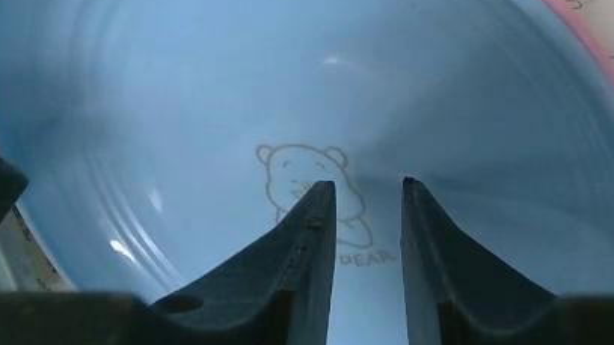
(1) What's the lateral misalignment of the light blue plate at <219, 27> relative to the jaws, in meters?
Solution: Left by 0.039m.
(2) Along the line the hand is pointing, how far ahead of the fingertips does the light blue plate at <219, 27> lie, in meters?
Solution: Approx. 0.035m.
